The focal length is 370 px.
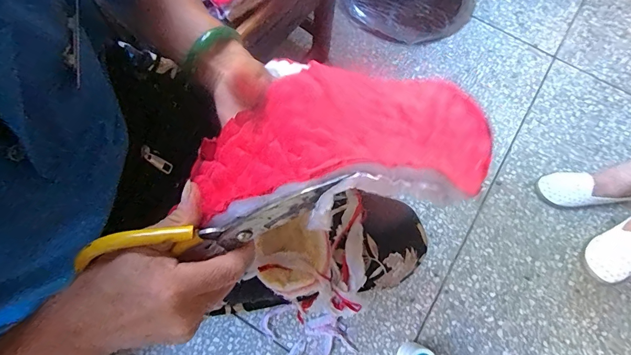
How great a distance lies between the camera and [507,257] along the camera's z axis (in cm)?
86.9

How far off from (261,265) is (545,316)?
0.754m

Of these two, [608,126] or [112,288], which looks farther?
[608,126]

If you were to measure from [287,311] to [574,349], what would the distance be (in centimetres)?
63.0

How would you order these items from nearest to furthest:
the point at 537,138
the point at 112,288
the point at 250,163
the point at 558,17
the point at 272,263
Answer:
the point at 112,288, the point at 250,163, the point at 272,263, the point at 537,138, the point at 558,17

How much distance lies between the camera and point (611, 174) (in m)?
0.830

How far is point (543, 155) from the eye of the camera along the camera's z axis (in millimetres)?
957

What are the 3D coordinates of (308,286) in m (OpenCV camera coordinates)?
(-0.007, 0.112, 0.380)

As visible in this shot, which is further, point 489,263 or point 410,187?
point 489,263

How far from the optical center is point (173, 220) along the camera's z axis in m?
0.244

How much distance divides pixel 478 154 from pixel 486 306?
2.145 ft

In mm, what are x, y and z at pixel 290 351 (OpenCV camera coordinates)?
(-54, 374, 796)

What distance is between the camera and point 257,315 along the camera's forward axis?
2.691ft

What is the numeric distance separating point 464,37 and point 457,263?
0.654m

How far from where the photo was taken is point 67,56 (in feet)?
0.856

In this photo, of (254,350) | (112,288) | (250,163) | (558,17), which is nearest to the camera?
(112,288)

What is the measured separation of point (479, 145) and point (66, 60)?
1.072 feet

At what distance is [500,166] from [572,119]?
0.835ft

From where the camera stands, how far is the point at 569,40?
3.544ft

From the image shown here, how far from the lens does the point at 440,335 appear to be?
0.805 meters

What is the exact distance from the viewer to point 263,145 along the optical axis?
0.279 meters

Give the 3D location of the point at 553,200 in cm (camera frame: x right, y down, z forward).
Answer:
(58.3, 5.6, 90.5)

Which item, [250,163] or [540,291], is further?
[540,291]
